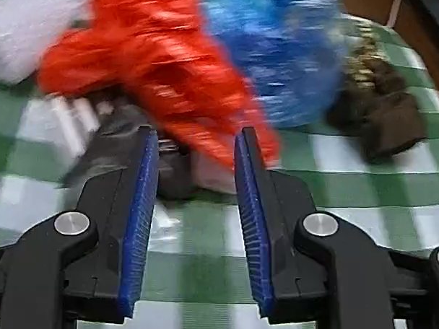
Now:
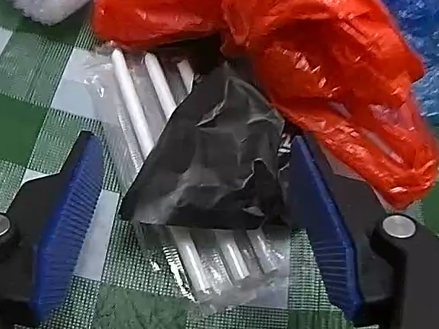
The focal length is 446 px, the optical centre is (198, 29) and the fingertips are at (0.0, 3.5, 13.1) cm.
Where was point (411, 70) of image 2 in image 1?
[243, 89]
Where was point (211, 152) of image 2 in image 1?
[110, 151]
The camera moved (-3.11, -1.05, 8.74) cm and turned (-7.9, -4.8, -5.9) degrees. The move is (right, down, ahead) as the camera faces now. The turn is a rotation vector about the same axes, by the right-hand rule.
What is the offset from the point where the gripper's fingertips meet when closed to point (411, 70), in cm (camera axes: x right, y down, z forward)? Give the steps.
Match in image 1: (243, 89)
Lens distortion: too large to triangulate
Depth ~ 13.5 cm
Right of the camera ~ 7.1 cm
Down from the camera ~ 1.4 cm
From the fingertips = (right, down, depth) - fingertips = (7.1, 1.4, 13.5) - (0.0, 3.5, 13.1) = (7.1, -2.1, 0.4) cm
Between the fingers? no
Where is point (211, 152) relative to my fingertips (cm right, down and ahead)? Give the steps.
Match in image 1: (110, 151)
Lens distortion: small
With the camera's turn undone = (110, 151) rotated by (7.9, 4.8, 5.9) degrees = (142, 78)
Parallax in y = 78 - 152 = -74 px
Pixels from centre = 78 - 29 = 49 px
Depth = (focal length * move down - pixels from centre * move ahead) / parallax = (446 * (-1.05) - 49 * 8.74) / (-74) = (-468.3 - 428.26) / (-74) = -896.56 / (-74) = 12.1 cm
Right of the camera = (x - centre x) * depth / focal length = (211 - 198) * 12.1 / 446 = 0.4 cm
Down from the camera = (y - centre y) * depth / focal length = (152 - 29) * 12.1 / 446 = 3.3 cm
From the fingertips = (right, down, depth) - fingertips = (0.4, 3.3, 12.1) - (0.0, 3.5, 13.1) = (0.4, -0.2, -1.0) cm
Between the fingers? yes
